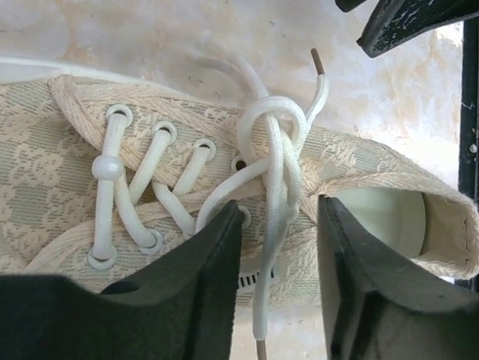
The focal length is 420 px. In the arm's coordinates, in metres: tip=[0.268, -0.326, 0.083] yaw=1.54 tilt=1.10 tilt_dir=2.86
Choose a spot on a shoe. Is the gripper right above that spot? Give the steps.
Shoe: at (13, 138)
Where the gripper would land: (283, 208)
Gap right in the picture: about -0.087 m
Gap up in the picture: about 0.022 m
Picture right, in the arm's axes = (cos(yaw), sin(yaw)) = (cos(1.54), sin(1.54)) = (0.031, 1.000)
Picture up, in the arm's axes = (-sin(yaw), cos(yaw)) = (-1.000, 0.031)
Move = gap right * picture right + gap up * picture up = -0.087 * (0.031, 1.000) + 0.022 * (-1.000, 0.031) = (-0.025, -0.086) m
Target = tip + move = (0.268, -0.326) + (-0.025, -0.086) = (0.243, -0.412) m
Length of the move = sqrt((-0.025)^2 + (-0.086)^2) = 0.090 m
Lined up (within 0.02 m)? 0.090 >= 0.02, so no
